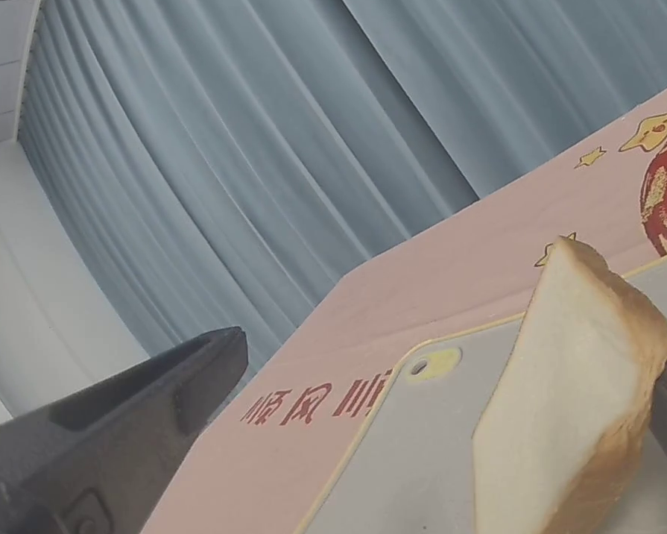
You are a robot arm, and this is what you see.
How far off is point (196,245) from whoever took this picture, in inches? 75.4 in.
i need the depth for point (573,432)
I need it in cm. 8.3 cm.
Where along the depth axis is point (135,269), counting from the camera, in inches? 99.6 in.
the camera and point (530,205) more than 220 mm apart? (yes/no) Yes.
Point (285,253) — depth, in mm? 1558 mm.
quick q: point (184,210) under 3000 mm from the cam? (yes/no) Yes.
